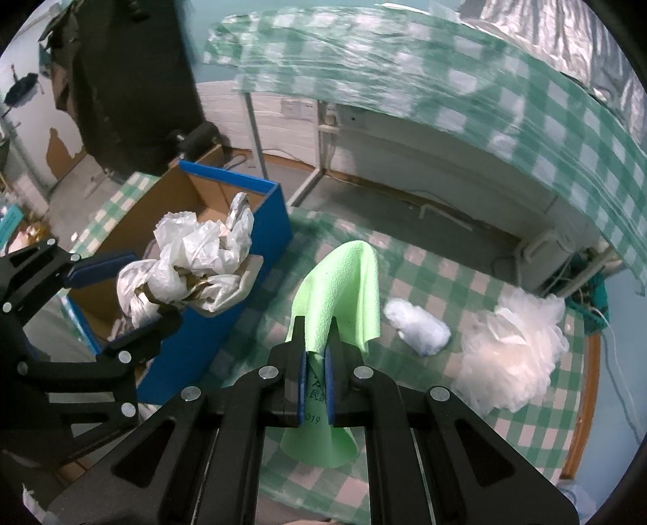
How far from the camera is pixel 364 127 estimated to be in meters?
0.76

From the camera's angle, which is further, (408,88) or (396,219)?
(396,219)

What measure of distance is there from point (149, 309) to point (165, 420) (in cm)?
8.4

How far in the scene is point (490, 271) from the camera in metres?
0.74

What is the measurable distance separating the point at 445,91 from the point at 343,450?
0.36 metres

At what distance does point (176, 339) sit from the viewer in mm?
211

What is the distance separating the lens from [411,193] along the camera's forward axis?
0.90 metres

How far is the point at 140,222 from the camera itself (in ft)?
1.11

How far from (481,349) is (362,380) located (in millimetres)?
243

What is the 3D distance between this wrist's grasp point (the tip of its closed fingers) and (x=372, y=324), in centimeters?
3.5

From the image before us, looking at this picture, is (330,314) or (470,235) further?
(470,235)

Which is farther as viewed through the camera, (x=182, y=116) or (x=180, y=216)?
(x=182, y=116)

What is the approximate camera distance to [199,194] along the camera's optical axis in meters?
0.42

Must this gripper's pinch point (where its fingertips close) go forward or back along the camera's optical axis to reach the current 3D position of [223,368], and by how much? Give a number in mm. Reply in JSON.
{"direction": "forward", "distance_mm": 152}

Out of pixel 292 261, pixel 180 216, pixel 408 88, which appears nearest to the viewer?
pixel 180 216

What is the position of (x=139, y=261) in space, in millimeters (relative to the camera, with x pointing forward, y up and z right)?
(131, 0, -111)

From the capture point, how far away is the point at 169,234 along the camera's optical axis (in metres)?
0.13

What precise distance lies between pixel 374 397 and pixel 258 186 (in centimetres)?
29.7

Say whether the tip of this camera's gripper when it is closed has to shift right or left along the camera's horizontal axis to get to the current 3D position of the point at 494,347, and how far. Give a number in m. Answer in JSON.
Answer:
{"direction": "right", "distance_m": 0.201}

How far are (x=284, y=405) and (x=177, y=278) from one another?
71mm

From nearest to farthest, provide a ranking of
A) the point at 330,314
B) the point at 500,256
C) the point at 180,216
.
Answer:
the point at 330,314 → the point at 180,216 → the point at 500,256

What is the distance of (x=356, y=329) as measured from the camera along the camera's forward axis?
4.33 inches

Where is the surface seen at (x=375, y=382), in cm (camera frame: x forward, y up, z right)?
(7.3, -3.9, 2.0)

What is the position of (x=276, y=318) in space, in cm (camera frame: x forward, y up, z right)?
(31.0, -7.2, -4.7)

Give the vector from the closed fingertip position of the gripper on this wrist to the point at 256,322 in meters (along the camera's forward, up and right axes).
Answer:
(0.183, -0.042, -0.074)

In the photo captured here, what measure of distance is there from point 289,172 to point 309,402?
1060 millimetres

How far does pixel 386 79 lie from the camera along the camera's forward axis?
0.25m
